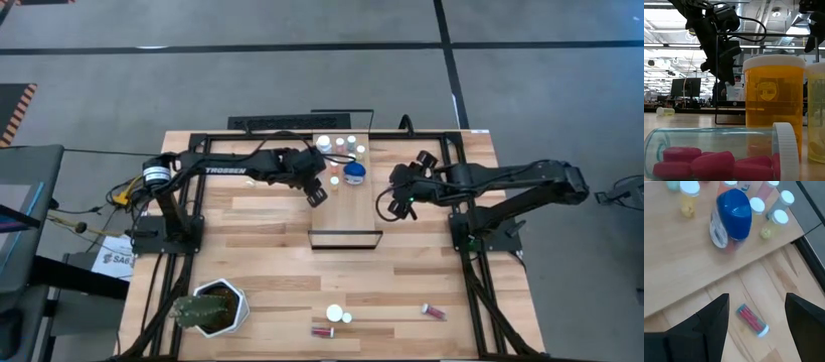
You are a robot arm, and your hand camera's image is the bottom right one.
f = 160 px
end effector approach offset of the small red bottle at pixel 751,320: 15.0 cm
